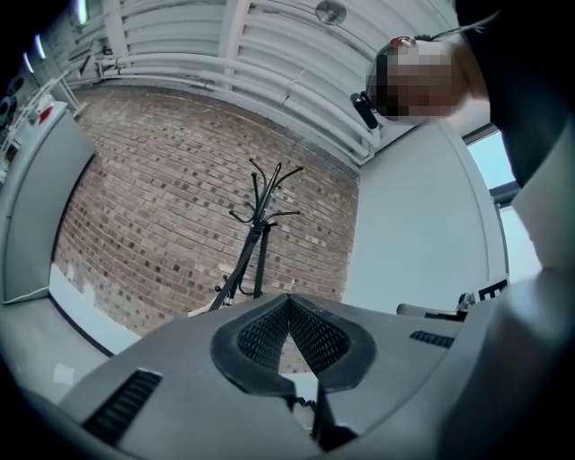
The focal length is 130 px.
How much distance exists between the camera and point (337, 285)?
3.635 feet

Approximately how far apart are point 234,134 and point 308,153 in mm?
746

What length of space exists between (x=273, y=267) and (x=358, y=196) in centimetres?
123.6

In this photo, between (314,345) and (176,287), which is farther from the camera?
(176,287)

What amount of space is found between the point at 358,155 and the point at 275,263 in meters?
1.415

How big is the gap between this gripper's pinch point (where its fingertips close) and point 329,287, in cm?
112.3

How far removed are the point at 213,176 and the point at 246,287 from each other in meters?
0.822

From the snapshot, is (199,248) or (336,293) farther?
(336,293)

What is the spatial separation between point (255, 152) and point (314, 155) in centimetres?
61.5

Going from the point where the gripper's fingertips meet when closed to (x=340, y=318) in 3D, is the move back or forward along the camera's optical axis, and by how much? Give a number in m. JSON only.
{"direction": "back", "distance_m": 0.042}

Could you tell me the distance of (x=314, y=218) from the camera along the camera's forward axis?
3.753 ft

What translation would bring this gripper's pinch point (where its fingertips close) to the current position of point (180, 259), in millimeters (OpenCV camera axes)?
(-683, 143, 608)

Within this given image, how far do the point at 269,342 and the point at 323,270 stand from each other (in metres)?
1.089

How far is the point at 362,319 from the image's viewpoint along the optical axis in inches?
2.50

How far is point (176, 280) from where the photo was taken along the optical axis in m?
0.683

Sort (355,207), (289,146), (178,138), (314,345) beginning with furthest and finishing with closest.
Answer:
(355,207)
(289,146)
(178,138)
(314,345)

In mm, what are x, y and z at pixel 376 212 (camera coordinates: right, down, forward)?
(865, -152, 1157)

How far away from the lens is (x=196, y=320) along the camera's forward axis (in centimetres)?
6.2

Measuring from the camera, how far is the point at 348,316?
6.9 cm

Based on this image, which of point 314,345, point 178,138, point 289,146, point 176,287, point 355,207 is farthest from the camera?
point 355,207

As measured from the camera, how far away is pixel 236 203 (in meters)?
0.924

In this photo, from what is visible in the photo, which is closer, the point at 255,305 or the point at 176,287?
the point at 255,305

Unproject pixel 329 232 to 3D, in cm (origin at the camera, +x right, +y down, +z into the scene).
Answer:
(37.9, 3.5, 117.5)

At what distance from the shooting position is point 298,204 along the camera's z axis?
3.650 ft

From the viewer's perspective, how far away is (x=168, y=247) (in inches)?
27.61

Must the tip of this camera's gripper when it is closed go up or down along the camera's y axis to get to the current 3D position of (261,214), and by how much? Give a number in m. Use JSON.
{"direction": "up", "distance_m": 0.124}

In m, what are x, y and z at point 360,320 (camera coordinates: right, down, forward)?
(0.042, 0.053, 0.063)
